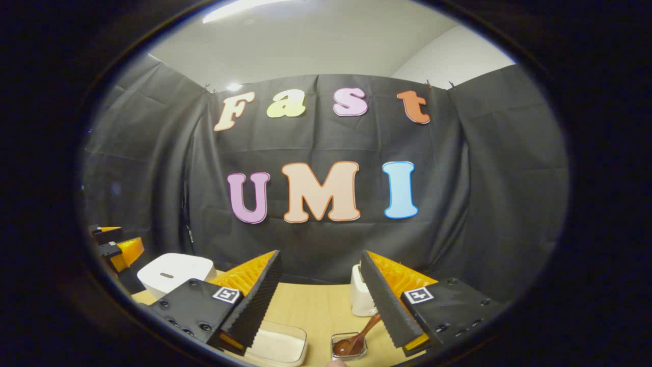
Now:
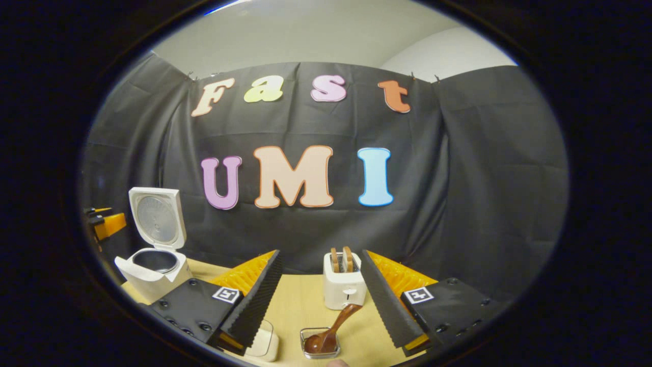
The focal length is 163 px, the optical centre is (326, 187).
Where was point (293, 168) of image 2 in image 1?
[321, 184]
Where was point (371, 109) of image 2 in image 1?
[392, 122]
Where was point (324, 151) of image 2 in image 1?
[350, 167]
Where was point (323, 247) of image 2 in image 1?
[350, 259]
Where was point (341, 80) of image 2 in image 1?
[361, 93]
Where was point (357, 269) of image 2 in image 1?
hidden
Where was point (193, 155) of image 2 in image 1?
[219, 170]
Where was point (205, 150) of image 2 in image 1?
[231, 165]
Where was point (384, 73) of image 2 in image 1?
[401, 83]
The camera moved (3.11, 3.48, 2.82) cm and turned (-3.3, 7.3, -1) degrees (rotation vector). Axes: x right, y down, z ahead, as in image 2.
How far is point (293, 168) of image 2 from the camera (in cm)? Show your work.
Same point in image 1: (321, 184)
Lens distortion: small
Without the rotation = (321, 184) rotated by (3.3, -7.3, 1) degrees = (300, 174)
Disparity in x = 300 - 293 = 7 px, too small to triangulate
Depth ~ 75.8 cm
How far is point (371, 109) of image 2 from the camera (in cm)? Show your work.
Same point in image 1: (392, 122)
Lens distortion: too large to triangulate
Depth ~ 82.8 cm
